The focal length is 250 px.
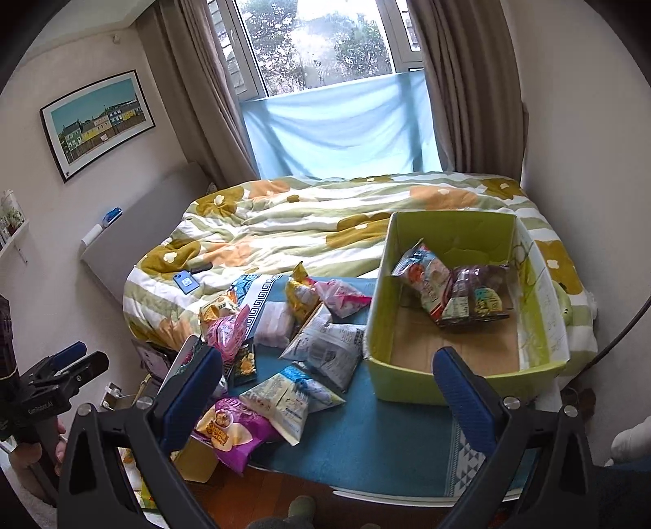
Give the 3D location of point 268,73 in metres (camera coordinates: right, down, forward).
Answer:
(-0.337, -1.212, 1.105)

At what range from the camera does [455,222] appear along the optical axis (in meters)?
0.377

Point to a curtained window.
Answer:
(326, 41)

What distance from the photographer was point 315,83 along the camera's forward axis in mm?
1123

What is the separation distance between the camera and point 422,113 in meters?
1.085

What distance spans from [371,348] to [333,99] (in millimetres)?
1400

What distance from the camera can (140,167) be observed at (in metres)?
1.058

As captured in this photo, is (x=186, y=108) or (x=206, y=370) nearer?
(x=206, y=370)

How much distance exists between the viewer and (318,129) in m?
1.308

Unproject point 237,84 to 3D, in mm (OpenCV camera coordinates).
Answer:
(-541, -1198, 1150)

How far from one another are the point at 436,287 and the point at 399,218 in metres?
0.132

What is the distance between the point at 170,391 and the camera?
6.9 centimetres

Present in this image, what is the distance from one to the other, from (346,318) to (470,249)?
0.253 m

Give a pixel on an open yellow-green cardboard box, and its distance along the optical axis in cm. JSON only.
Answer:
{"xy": [460, 228], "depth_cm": 37.9}

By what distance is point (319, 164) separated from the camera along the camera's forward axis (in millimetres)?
1468

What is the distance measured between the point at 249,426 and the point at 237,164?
148.1 cm

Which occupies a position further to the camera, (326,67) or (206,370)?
(326,67)

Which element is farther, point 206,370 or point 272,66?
point 272,66

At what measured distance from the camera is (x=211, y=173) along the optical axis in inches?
56.03
